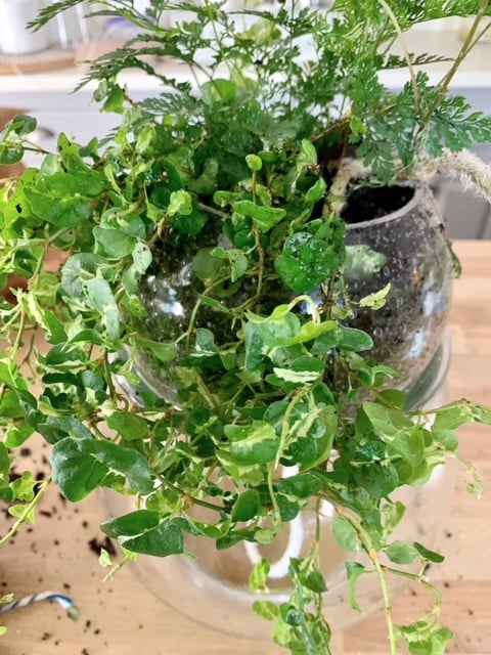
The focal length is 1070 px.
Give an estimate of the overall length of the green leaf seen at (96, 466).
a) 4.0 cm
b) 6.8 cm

a

